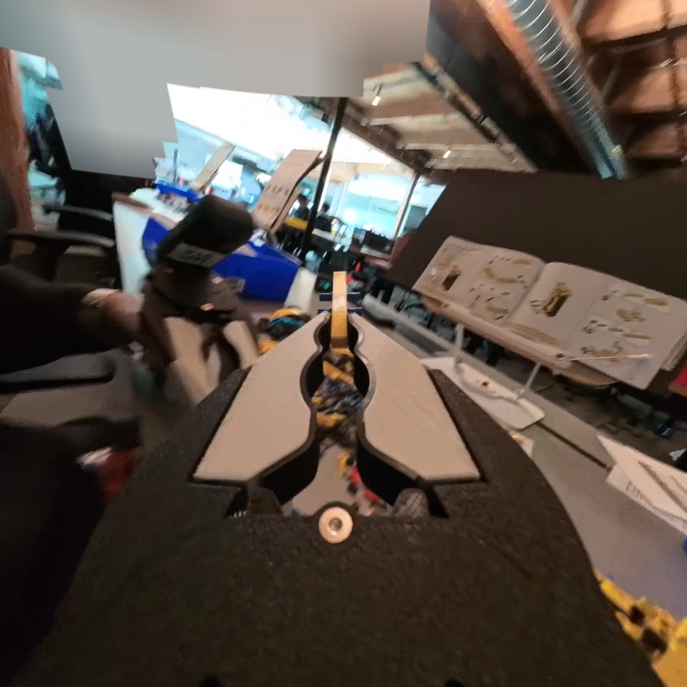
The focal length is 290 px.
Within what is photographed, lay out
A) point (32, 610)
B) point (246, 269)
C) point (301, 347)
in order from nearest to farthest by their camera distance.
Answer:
point (301, 347) < point (32, 610) < point (246, 269)

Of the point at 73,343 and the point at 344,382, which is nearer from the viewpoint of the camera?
the point at 73,343

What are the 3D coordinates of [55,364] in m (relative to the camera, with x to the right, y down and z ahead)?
(-0.379, 0.027, 0.380)

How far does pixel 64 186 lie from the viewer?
1.705 m

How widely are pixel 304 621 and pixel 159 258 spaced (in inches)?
11.73

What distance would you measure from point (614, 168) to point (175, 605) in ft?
19.178

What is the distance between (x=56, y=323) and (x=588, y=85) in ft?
13.819

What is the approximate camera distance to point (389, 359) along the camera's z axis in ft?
0.331

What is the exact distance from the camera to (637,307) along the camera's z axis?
1.287ft

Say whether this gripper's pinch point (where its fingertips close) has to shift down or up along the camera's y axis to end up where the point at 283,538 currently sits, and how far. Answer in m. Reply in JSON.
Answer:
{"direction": "down", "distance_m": 0.048}

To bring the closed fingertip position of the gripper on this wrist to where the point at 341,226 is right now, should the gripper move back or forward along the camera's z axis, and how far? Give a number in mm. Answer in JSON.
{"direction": "forward", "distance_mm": 4221}

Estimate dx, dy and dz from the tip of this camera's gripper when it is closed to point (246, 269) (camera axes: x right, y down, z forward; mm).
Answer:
(-206, -143, 458)

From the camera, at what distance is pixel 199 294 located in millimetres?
260

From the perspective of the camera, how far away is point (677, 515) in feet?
1.290

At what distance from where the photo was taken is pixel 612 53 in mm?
3030

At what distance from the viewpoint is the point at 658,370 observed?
370 mm

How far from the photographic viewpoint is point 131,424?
275 millimetres

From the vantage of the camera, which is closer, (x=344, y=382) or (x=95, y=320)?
(x=95, y=320)

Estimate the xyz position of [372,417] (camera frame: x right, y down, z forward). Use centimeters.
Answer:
(0.8, 2.0, 7.9)

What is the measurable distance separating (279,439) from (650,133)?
5.972m

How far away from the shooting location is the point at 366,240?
12.023ft

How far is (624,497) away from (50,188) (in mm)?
6276

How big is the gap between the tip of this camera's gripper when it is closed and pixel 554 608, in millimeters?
126

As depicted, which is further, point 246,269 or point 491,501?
point 246,269

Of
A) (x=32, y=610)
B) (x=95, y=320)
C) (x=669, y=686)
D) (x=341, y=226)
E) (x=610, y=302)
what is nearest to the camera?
(x=669, y=686)

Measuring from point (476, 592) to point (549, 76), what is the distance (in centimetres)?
387.5

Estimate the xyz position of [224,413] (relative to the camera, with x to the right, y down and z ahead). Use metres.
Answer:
(-0.033, 0.019, 0.080)
